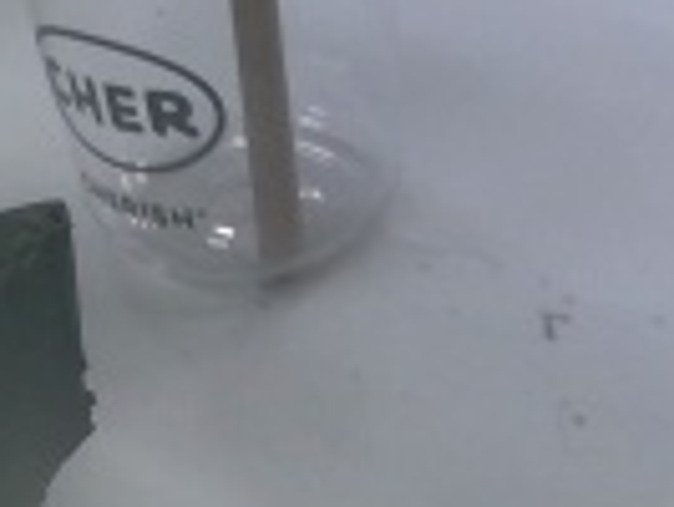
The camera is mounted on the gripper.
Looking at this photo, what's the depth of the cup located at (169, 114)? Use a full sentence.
In camera coordinates, the cup located at (169, 114) has a depth of 198mm.
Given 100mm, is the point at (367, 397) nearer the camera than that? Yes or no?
No
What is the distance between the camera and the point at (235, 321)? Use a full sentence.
The camera sees the point at (235, 321) at a depth of 230mm.
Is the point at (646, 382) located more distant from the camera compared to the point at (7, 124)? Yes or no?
No
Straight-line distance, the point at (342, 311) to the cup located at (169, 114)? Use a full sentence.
A straight line from the point at (342, 311) to the cup located at (169, 114) would be 57mm long.
